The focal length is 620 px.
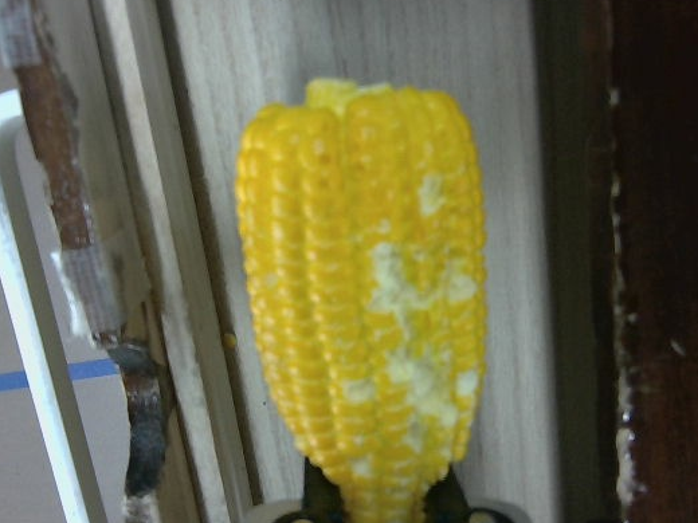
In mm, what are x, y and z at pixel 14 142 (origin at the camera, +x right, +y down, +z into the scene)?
(-98, -35, 178)

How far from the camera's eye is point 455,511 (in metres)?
0.122

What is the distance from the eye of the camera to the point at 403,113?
112 mm

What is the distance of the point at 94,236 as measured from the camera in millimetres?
138

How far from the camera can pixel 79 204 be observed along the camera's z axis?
5.36 inches

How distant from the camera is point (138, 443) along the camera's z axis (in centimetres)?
16.7

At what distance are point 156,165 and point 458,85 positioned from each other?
0.335ft

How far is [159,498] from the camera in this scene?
0.160 metres

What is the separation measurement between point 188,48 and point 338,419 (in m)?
0.134

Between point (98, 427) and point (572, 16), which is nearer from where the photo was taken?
point (572, 16)

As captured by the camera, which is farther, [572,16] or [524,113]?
[524,113]

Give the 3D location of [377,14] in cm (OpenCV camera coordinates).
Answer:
(0.9, -7.9, 19.9)

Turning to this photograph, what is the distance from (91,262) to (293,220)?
2.19 inches

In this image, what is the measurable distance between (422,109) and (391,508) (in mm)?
78

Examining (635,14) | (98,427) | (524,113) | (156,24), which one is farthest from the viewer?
(98,427)

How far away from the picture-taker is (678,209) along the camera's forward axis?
0.129 meters

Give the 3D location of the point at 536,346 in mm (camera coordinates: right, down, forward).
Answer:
(68, 31, 232)

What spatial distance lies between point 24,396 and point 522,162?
292 millimetres

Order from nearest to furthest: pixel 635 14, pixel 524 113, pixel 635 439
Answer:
pixel 635 14 < pixel 635 439 < pixel 524 113

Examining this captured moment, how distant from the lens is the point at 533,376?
23.4 cm

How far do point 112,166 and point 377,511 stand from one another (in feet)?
0.336

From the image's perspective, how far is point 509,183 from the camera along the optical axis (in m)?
0.216
